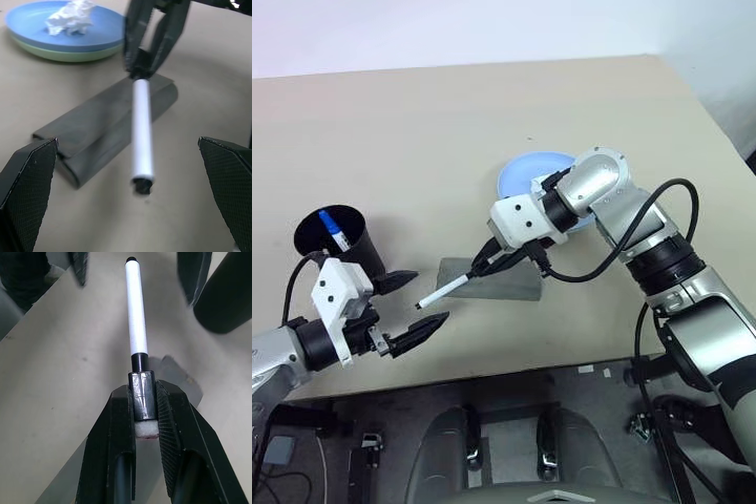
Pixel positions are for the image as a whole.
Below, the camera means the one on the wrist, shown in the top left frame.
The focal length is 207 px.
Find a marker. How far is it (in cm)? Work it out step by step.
Location: (141, 131)
Edge pixels: (131, 137), (152, 137)
Span in pixels = 152 - 131 = 21 px
Physical span ~ 1.2 cm
Depth = focal length * physical span / span in pixels = 207 * 1.2 / 21 = 11.8 cm
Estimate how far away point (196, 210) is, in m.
0.15
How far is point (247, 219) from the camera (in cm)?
6.6
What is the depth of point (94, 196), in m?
0.15
